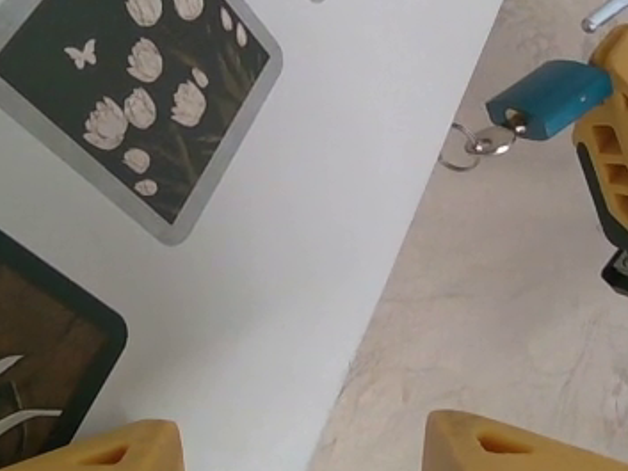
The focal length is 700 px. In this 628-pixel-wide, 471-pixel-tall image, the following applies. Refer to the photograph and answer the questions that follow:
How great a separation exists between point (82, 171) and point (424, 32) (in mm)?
84

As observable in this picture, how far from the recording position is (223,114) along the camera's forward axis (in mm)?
105

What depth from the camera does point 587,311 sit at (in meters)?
0.44

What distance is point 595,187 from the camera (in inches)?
8.86

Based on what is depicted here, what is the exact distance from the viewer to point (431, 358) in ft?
1.01

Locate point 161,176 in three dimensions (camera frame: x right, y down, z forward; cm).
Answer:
(-2.2, -0.8, 9.7)

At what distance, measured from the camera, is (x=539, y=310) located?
386mm

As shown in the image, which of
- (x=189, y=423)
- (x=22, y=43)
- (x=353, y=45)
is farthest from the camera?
(x=353, y=45)

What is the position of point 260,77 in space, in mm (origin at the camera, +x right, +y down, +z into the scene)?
(-9, -25, 110)

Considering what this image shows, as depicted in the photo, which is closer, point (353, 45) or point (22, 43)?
point (22, 43)

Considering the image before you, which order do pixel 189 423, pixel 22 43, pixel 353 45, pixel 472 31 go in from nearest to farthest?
pixel 22 43 → pixel 189 423 → pixel 353 45 → pixel 472 31

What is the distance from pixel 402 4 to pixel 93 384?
0.306 feet

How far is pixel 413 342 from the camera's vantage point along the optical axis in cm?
29.6

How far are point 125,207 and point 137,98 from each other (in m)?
0.01

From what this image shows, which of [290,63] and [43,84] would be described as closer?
[43,84]

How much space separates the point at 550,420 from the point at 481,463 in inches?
13.90

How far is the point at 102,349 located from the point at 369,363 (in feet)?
0.63

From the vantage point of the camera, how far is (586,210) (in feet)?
1.41

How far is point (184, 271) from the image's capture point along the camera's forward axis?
0.331 feet

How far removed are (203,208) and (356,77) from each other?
43 mm

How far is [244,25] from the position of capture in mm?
107

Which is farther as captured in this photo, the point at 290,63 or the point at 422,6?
the point at 422,6

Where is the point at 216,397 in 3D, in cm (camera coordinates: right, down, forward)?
(-1.5, 2.4, 10.7)
